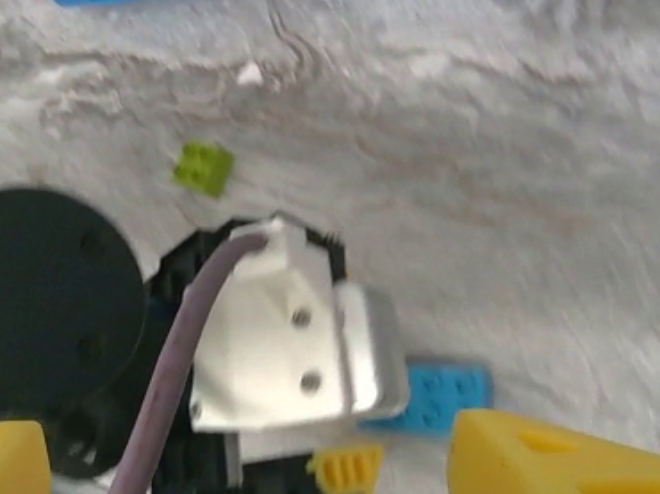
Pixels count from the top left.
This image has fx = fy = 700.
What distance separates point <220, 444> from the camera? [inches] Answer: About 10.1 in.
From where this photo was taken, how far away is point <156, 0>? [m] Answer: I'd say 0.556 m.
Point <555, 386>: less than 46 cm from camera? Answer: Yes.
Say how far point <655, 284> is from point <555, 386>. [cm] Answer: That's roughly 6.5 cm.
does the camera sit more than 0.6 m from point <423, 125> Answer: No.
